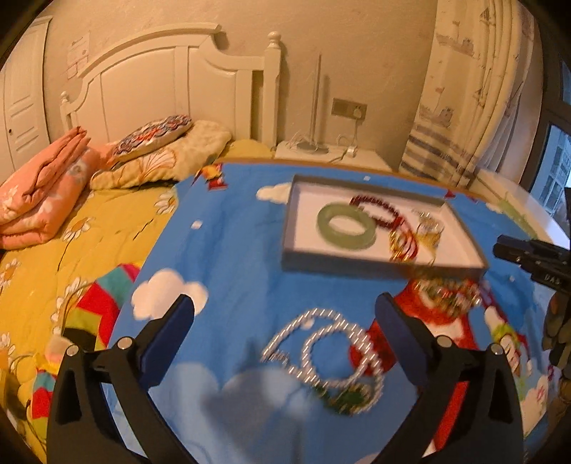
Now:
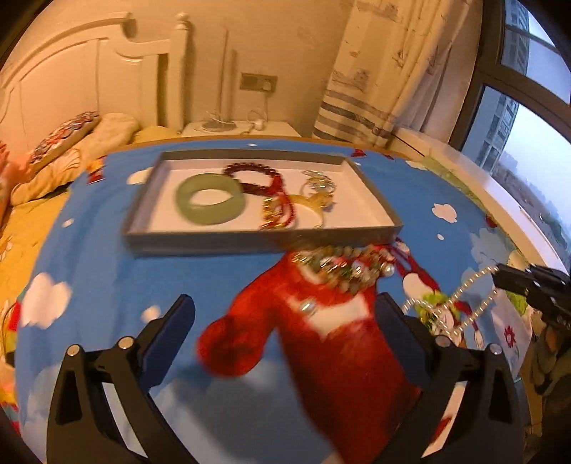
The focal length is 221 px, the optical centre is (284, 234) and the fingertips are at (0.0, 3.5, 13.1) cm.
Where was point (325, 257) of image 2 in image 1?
[438, 287]
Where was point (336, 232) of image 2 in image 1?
[443, 268]
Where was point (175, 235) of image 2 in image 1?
[325, 256]
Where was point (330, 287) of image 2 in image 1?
[441, 311]
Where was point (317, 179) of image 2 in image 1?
[428, 221]
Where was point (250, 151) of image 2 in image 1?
[369, 185]
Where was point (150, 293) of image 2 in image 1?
[302, 306]
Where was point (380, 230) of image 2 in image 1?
[473, 269]
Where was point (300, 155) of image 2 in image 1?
[408, 194]
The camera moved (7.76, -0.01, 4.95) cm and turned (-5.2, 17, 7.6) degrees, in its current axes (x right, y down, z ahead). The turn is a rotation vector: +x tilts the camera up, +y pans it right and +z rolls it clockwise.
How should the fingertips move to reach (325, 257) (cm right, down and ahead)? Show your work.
Same point in image 1: (438, 287)
Lens distortion: too large to triangulate
Depth by eye ≈ 21.3 cm
Right of the camera = (x − centre x) × depth ÷ focal length = (325 − 284) × 21.3 ÷ 221 = 4.0 cm
Down from the camera = (y − centre y) × depth ÷ focal length = (257 − 234) × 21.3 ÷ 221 = 2.2 cm
Offset = (right, down, depth) − fingertips = (4.0, 2.2, 21.3) − (0.0, 3.5, 13.1) = (4.0, -1.3, 8.2) cm
Between the fingers? no
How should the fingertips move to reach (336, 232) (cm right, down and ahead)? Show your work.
Same point in image 1: (443, 268)
Lens distortion: too large to triangulate
Depth by eye ≈ 20.8 cm
Right of the camera = (x − centre x) × depth ÷ focal length = (336 − 284) × 20.8 ÷ 221 = 4.9 cm
Down from the camera = (y − centre y) × depth ÷ focal length = (232 − 234) × 20.8 ÷ 221 = -0.2 cm
Offset = (right, down, depth) − fingertips = (4.9, -0.2, 20.8) − (0.0, 3.5, 13.1) = (4.9, -3.7, 7.7) cm
Between the fingers? no
